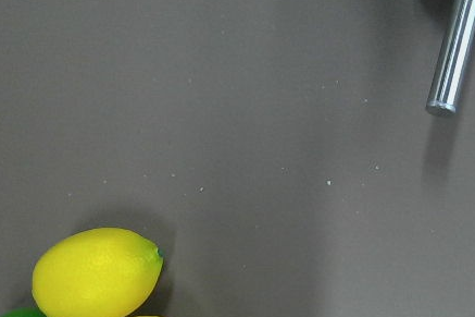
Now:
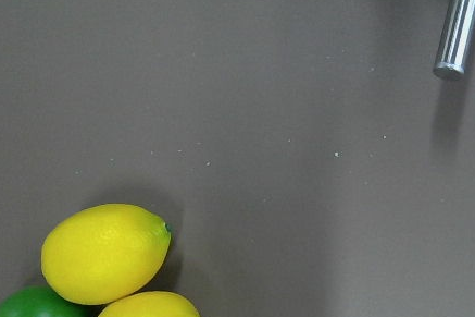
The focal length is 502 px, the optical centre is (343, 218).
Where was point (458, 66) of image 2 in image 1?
[450, 105]
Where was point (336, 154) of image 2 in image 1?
[328, 182]
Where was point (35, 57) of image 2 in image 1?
[30, 78]
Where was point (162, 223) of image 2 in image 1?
[154, 249]
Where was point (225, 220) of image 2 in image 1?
[217, 245]
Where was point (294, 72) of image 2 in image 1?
[288, 101]
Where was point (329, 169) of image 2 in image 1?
[322, 197]
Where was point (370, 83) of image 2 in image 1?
[363, 114]
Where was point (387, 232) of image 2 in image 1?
[377, 261]
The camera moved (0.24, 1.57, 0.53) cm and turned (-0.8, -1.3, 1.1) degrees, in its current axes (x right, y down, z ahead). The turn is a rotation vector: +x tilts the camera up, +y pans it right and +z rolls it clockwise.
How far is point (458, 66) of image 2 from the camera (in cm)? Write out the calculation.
In image 1: (450, 105)
Lens distortion: small
Without the rotation = (450, 105) rotated by (0.8, 1.3, -1.1) degrees = (460, 95)
Disparity in y = 95 - 66 = 29 px
Pixels from centre = 95 - 218 = -123 px
Depth = (focal length × move down - pixels from centre × move ahead) / disparity = (502 × 1.57 - (-123) × 0.53) / 29 = (788.14 - (-65.19)) / 29 = 853.33 / 29 = 29.4 cm
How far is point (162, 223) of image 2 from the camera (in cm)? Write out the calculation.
In image 1: (154, 249)
Lens distortion: small
Without the rotation = (154, 249) rotated by (0.8, 1.3, -1.1) degrees = (168, 245)
Disparity in y = 245 - 223 = 22 px
Pixels from centre = 245 - 218 = 27 px
Depth = (focal length × move down - pixels from centre × move ahead) / disparity = (502 × 1.57 - 27 × 0.53) / 22 = (788.14 - 14.31) / 22 = 773.83 / 22 = 35.2 cm
